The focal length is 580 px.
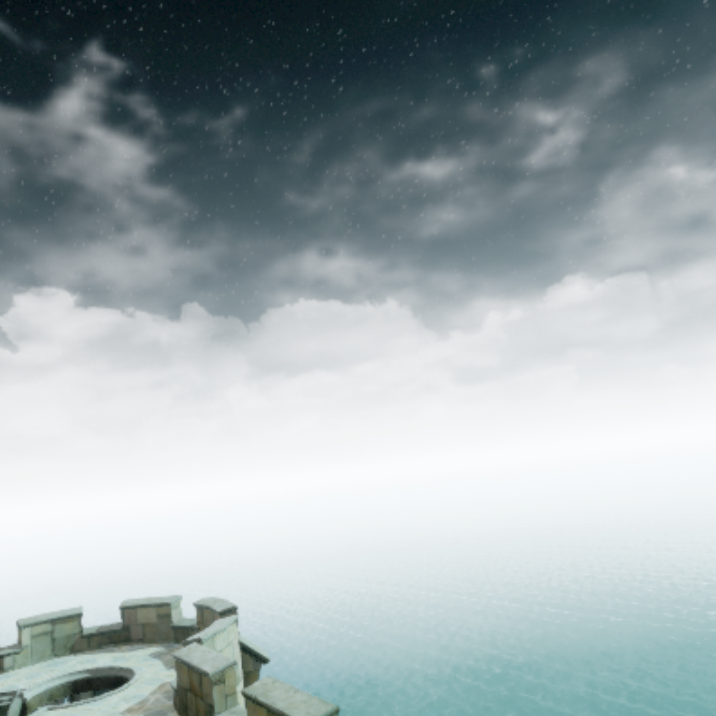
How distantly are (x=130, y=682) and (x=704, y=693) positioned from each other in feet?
263

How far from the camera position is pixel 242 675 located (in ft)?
56.4

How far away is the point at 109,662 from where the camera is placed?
1864 centimetres

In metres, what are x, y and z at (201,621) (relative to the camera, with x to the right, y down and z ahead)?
(-5.77, 9.62, 19.85)

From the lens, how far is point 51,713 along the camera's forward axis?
47.3ft

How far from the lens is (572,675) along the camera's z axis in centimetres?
7425

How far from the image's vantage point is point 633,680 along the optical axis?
249ft

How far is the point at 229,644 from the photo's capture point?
16.3m

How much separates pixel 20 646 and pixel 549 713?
65044 mm

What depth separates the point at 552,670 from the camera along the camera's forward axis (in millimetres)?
74801

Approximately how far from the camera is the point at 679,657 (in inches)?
3201

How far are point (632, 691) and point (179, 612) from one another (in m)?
71.9

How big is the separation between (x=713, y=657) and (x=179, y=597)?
279 ft

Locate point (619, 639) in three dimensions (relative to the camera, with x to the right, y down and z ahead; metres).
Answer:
(35.01, 39.75, 83.98)

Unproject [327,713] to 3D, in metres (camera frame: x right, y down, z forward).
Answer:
(-0.60, 6.02, 9.48)

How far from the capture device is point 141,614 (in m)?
20.9

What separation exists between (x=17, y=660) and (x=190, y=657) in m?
10.3
